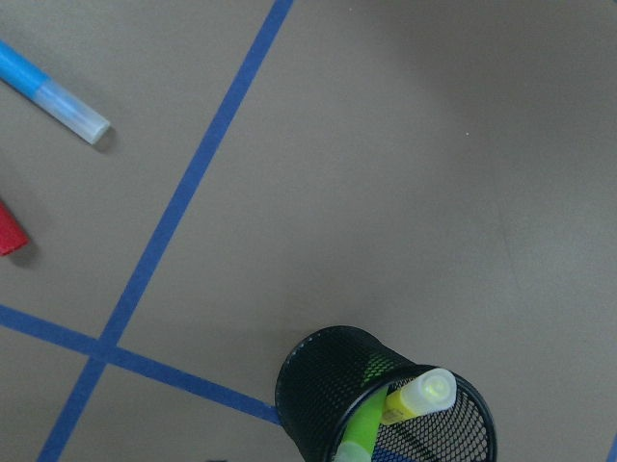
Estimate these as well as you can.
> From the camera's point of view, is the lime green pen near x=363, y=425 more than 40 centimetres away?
nope
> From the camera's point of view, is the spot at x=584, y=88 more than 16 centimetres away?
yep
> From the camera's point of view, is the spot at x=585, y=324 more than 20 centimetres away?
yep
